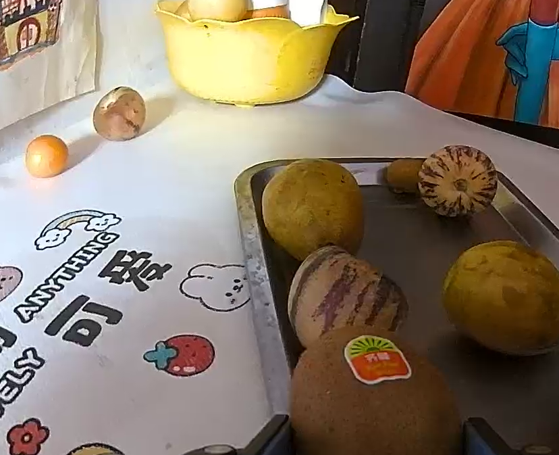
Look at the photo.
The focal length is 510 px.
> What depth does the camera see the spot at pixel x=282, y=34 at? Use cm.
43.9
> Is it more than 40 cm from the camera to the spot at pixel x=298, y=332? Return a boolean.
false
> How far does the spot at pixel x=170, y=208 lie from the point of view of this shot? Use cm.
32.6
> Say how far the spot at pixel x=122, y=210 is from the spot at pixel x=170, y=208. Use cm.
3.3
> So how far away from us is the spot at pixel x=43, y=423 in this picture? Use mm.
175
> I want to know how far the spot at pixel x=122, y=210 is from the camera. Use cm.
32.2
